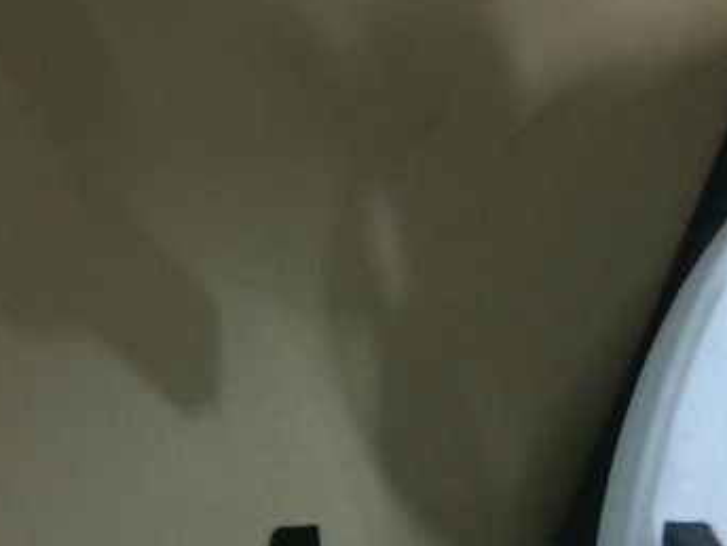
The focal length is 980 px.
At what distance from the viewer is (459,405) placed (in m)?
0.194

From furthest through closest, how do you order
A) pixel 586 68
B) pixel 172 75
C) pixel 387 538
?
pixel 387 538, pixel 586 68, pixel 172 75

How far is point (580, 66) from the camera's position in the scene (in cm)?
17.8

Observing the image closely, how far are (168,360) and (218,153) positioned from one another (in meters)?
0.037

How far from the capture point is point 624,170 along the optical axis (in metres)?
0.188

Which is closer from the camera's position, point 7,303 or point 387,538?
point 7,303

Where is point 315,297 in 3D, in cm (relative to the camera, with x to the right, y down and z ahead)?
(-0.8, 0.4, 17.6)

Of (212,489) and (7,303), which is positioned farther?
(212,489)

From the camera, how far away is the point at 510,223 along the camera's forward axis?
0.603 ft

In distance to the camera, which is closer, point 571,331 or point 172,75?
point 172,75

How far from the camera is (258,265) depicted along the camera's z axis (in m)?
0.171

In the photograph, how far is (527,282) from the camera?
0.622ft

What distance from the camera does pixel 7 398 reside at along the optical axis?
6.47 inches

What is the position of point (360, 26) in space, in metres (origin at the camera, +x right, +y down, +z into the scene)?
(-0.001, -0.041, 0.162)

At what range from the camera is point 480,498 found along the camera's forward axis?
20.4 cm

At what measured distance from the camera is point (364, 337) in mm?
182

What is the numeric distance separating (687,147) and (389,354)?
0.237ft

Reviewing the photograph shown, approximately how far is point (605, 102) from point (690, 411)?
0.059m

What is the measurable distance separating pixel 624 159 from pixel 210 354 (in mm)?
87

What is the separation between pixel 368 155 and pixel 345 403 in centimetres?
4.8

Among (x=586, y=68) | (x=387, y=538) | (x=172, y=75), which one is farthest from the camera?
(x=387, y=538)

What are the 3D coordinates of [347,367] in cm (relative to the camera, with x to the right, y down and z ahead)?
(-0.3, 1.7, 18.3)

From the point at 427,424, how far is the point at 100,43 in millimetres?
94
